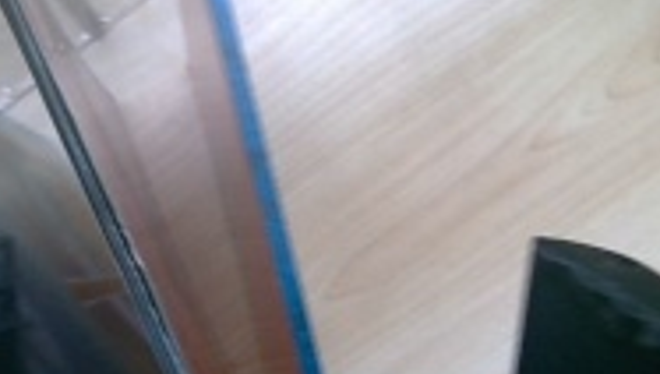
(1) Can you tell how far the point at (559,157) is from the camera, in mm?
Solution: 421 mm
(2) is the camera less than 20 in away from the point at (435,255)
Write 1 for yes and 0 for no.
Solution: 1
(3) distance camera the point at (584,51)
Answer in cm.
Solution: 43.0 cm
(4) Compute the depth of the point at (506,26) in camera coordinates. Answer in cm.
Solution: 42.5 cm
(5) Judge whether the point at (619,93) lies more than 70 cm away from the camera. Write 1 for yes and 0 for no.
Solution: 0
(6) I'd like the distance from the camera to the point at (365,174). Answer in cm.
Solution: 40.7 cm
